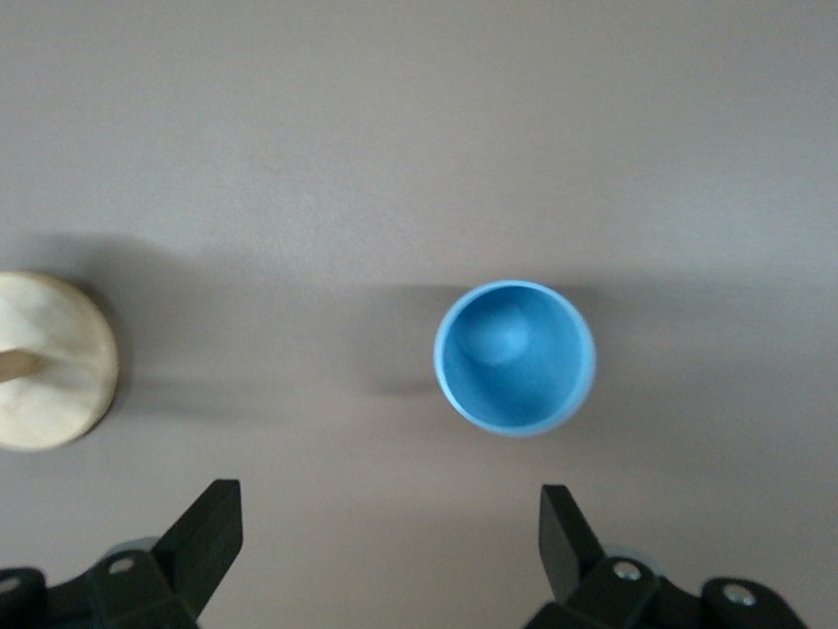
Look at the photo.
The blue cup lies ahead of the gripper tips, along the gripper axis, by 20 cm.
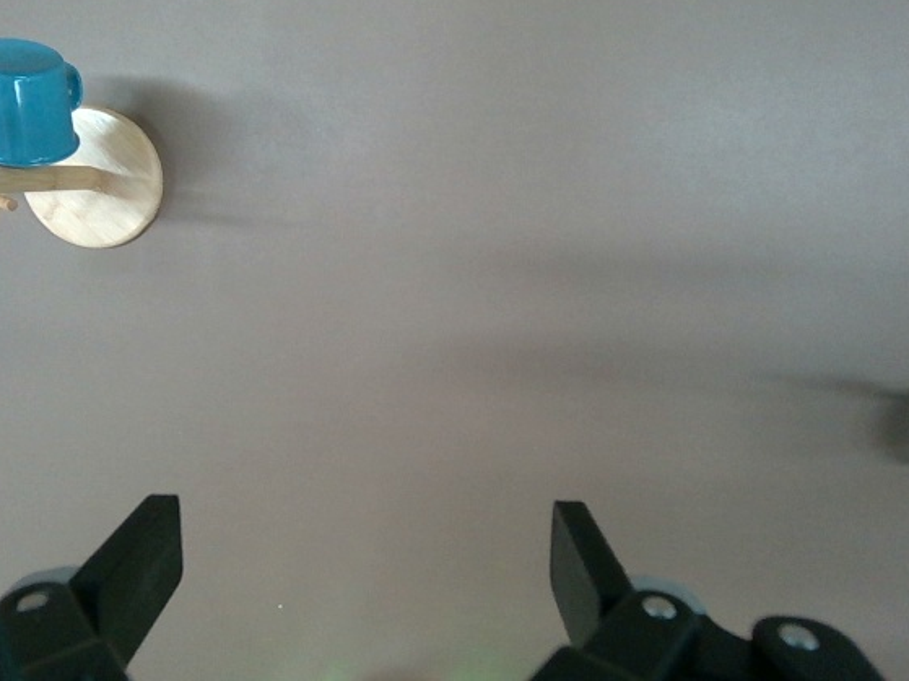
The blue cup lies ahead of the gripper tips, along the gripper axis, by 28 cm.
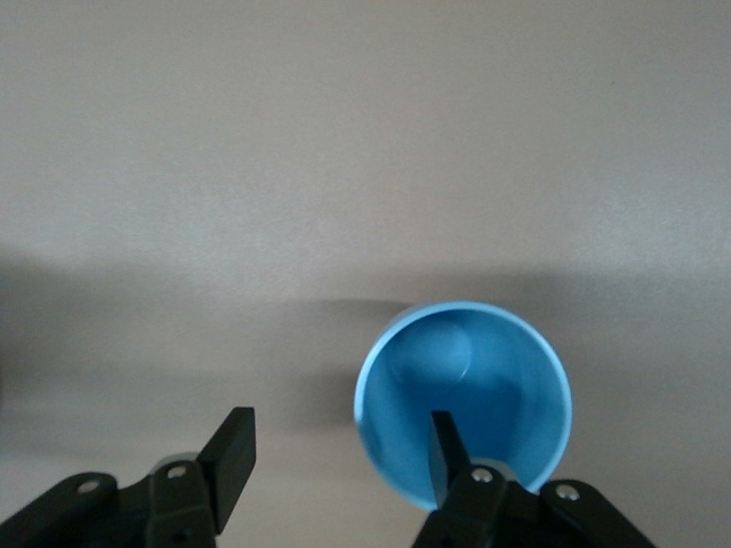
The blue cup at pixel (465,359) lies ahead of the gripper tips, along the gripper axis, by 10 cm.
